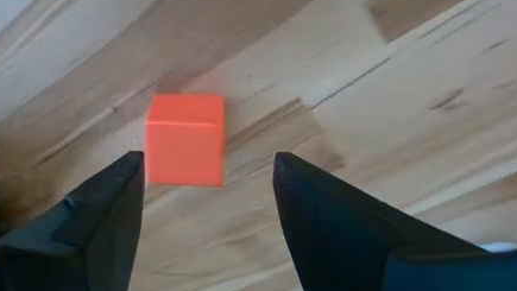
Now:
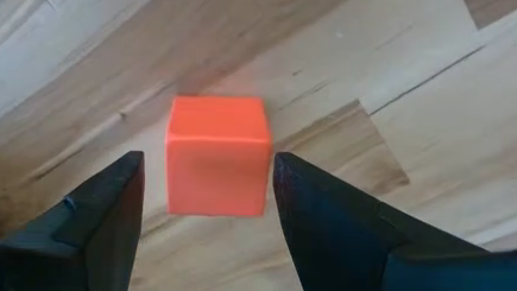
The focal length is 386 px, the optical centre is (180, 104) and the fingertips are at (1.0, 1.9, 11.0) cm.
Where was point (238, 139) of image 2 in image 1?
[200, 123]
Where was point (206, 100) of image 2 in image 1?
[179, 96]
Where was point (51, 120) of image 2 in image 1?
[57, 112]
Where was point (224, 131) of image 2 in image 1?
[190, 117]
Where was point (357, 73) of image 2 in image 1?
[296, 76]
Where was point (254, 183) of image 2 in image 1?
[217, 159]
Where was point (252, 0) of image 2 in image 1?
[215, 20]
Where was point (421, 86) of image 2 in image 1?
[347, 87]
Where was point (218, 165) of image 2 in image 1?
[186, 143]
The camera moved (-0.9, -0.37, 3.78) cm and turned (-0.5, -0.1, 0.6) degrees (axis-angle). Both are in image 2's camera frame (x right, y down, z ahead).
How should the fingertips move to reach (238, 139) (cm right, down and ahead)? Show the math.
In image 1: (200, 123)
Lens distortion: small
Without the rotation = (200, 123) rotated by (0.5, 0.1, -0.6) degrees = (201, 119)
Disparity in x = 201 - 238 = -37 px
Pixels from centre = 201 - 180 = 21 px
Depth = (focal length × move right - pixels from centre × move ahead) / disparity = (386 × (-0.9) - 21 × 3.78) / (-37) = (-347.4 - 79.38) / (-37) = -426.78 / (-37) = 11.5 cm
Right of the camera = (x - centre x) × depth / focal length = (238 - 180) × 11.5 / 386 = 1.7 cm
Down from the camera = (y - centre y) × depth / focal length = (139 - 104) × 11.5 / 386 = 1.0 cm
From the fingertips = (right, down, depth) - fingertips = (1.7, 1.0, 11.5) - (1.0, 1.9, 11.0) = (0.7, -0.9, 0.5) cm
Between the fingers? maybe
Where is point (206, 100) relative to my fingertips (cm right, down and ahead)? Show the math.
In image 1: (179, 96)
Lens distortion: small
Without the rotation = (179, 96) rotated by (0.5, 0.1, -0.6) degrees = (180, 93)
Disparity in x = 180 - 206 = -26 px
Pixels from centre = 180 - 180 = 0 px
Depth = (focal length × move right - pixels from centre × move ahead) / disparity = (386 × (-0.9) - 0 × 3.78) / (-26) = (-347.4 - 0) / (-26) = -347.4 / (-26) = 13.4 cm
Right of the camera = (x - centre x) × depth / focal length = (206 - 180) × 13.4 / 386 = 0.9 cm
Down from the camera = (y - centre y) × depth / focal length = (100 - 104) × 13.4 / 386 = -0.1 cm
From the fingertips = (right, down, depth) - fingertips = (0.9, -0.1, 13.4) - (1.0, 1.9, 11.0) = (-0.1, -2.0, 2.4) cm
Between the fingers? no
